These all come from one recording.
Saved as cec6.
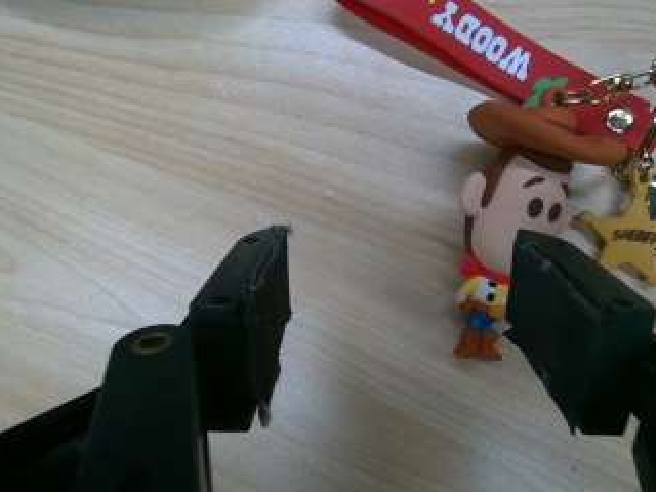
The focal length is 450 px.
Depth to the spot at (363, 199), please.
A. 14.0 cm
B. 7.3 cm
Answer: A
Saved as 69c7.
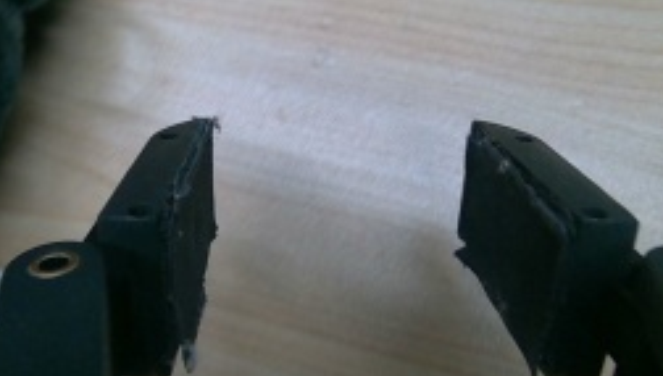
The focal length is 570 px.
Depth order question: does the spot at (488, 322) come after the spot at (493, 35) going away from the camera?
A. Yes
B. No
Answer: B
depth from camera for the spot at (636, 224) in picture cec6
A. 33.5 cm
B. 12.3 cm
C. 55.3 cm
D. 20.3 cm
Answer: B
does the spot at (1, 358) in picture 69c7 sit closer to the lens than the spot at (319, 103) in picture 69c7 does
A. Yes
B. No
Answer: A
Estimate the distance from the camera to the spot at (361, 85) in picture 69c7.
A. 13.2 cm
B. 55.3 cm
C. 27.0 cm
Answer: A
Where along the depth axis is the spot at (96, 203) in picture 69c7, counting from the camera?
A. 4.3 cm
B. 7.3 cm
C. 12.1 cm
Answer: C
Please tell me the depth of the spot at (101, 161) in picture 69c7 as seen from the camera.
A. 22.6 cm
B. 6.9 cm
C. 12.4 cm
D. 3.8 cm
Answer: C
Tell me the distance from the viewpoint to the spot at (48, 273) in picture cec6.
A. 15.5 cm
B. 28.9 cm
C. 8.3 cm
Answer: A
